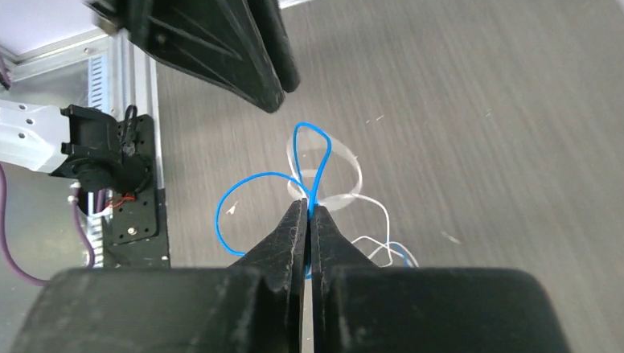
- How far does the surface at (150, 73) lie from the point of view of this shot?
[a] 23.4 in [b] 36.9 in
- [a]
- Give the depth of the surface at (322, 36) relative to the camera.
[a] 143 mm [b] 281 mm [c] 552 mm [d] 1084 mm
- [c]
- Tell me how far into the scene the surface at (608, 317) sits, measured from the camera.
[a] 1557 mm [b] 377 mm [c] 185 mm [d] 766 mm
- [b]
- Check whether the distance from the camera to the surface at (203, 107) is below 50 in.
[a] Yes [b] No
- [a]
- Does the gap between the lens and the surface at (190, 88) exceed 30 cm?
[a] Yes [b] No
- [a]
